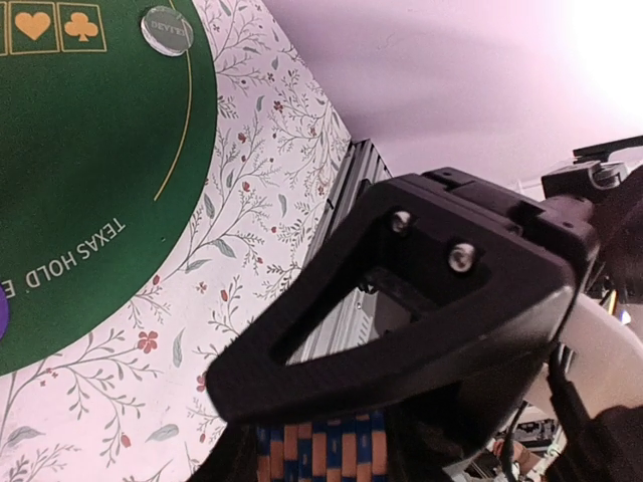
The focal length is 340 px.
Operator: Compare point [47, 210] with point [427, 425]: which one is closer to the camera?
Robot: point [427, 425]
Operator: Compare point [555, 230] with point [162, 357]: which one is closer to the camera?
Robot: point [555, 230]
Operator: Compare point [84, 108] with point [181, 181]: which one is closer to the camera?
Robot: point [84, 108]
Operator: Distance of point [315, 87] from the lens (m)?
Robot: 0.524 m
